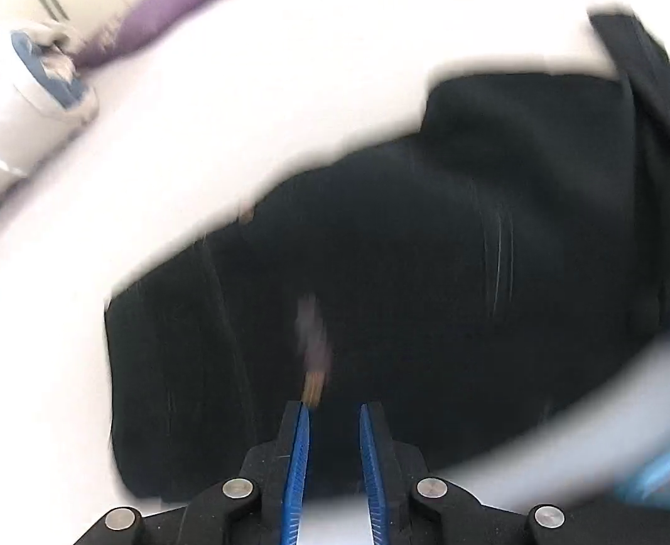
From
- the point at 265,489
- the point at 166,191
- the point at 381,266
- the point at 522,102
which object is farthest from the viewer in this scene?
the point at 166,191

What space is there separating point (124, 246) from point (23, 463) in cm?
25.7

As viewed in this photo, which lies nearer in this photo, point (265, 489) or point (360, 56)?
point (265, 489)

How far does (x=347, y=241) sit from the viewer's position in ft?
0.765

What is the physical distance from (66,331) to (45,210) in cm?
30.9

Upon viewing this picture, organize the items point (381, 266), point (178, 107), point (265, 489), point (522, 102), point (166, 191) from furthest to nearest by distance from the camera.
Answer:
point (178, 107), point (166, 191), point (522, 102), point (381, 266), point (265, 489)

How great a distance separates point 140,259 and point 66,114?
16.10 inches

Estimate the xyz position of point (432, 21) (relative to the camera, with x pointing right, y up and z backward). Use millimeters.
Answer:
(155, 414, -529)

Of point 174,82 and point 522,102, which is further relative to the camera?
point 174,82

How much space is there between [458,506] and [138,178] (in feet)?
1.661

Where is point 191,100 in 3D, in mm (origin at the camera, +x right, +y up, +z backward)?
(-221, 275, -545)

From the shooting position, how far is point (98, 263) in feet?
1.252

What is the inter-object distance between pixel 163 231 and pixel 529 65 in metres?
0.476

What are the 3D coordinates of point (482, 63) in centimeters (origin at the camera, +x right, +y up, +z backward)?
(18.4, 27.2, -42.4)

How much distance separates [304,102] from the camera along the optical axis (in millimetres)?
445

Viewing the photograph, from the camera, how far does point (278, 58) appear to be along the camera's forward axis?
0.549m

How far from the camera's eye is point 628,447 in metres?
0.165

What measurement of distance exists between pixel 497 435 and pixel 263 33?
2.475 feet

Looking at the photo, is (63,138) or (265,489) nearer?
(265,489)

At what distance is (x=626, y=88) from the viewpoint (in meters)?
0.303

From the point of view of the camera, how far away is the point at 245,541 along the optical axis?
0.193 feet

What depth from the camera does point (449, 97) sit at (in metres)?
0.303

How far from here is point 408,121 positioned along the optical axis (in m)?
0.378
